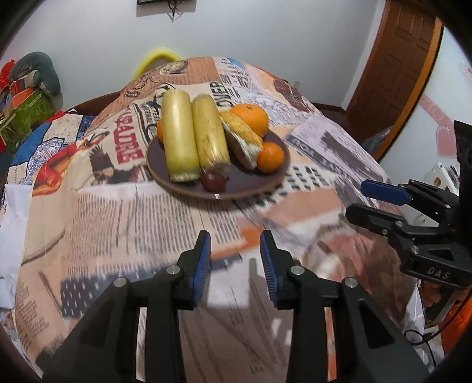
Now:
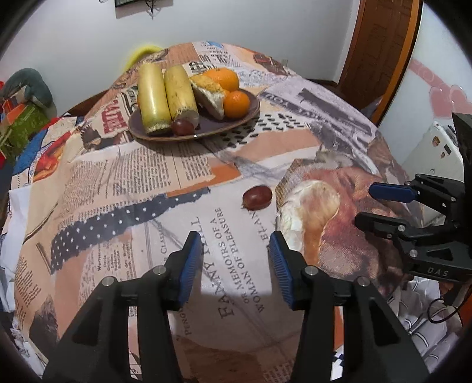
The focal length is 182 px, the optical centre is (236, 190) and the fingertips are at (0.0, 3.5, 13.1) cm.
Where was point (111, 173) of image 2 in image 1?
[129, 221]
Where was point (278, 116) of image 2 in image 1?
[305, 170]
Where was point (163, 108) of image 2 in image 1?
[192, 153]
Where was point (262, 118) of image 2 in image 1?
[290, 172]
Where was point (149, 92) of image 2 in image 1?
[177, 130]
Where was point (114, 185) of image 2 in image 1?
[136, 239]
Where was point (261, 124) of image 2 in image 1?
[290, 180]
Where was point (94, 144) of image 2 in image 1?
[106, 175]
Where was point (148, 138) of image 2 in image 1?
[173, 188]
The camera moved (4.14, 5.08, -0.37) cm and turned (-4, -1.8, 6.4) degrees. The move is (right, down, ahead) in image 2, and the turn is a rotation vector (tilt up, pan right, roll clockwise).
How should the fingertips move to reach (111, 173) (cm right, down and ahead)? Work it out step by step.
Same point in image 1: (129, 221)
Lens distortion: too large to triangulate
Estimated depth ≈ 16.8 cm
Right of the camera ≈ -14.1 cm
Down from the camera ≈ -1.9 cm
Offset = (right, down, depth) - fingertips = (-14.1, -1.9, 16.8) - (0.0, 3.5, 13.1) = (-14.1, -5.4, 3.7) cm
Between the fingers? no
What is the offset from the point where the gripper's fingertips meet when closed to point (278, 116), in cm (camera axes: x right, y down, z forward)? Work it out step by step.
Same point in image 1: (305, 170)
Lens distortion: too large to triangulate
Estimated depth ≈ 24.6 cm
Right of the camera ≈ 6.1 cm
Down from the camera ≈ -10.8 cm
Offset = (right, down, depth) - fingertips = (6.1, -10.8, 24.6) - (0.0, 3.5, 13.1) = (6.1, -14.3, 11.5) cm
Between the fingers? no
